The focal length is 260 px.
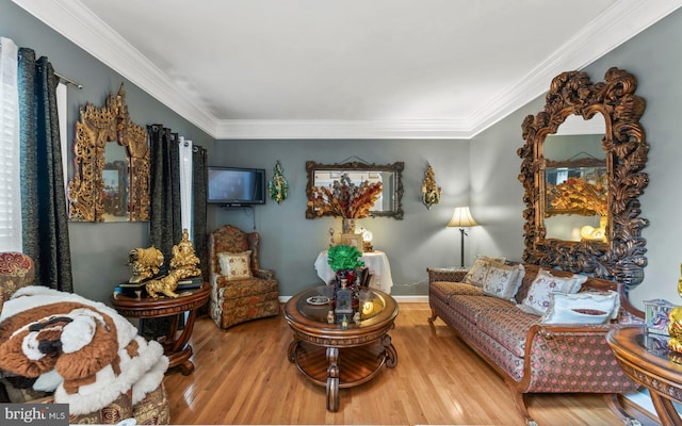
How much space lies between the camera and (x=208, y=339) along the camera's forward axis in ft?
9.34

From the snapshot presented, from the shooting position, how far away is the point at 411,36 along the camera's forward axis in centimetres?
211

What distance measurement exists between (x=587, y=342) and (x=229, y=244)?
3714 mm

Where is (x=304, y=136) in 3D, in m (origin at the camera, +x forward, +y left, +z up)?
(4.08, 0.57, 1.19)

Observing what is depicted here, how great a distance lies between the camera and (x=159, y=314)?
6.39 feet

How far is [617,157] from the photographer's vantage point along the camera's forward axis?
192cm

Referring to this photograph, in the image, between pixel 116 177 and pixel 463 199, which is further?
pixel 463 199

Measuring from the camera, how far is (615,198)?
1.91 meters

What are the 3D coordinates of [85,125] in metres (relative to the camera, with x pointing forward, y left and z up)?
(1.92, 1.87, 0.64)

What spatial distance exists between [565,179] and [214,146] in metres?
4.43

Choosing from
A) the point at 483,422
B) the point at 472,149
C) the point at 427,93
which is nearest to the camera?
the point at 483,422

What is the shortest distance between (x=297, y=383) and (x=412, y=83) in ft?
10.1

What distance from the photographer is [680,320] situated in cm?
110

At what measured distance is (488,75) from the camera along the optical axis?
8.95ft

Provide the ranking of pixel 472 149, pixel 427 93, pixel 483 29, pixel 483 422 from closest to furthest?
pixel 483 422 → pixel 483 29 → pixel 427 93 → pixel 472 149

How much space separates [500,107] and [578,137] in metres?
1.19

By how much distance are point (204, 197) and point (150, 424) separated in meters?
2.73

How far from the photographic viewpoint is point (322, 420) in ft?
5.56

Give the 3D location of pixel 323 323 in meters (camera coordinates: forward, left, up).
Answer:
(1.88, 0.13, -0.79)

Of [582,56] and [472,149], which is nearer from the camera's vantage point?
[582,56]

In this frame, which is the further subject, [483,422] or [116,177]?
[116,177]

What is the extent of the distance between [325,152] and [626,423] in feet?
12.9

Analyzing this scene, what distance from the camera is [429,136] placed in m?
4.12
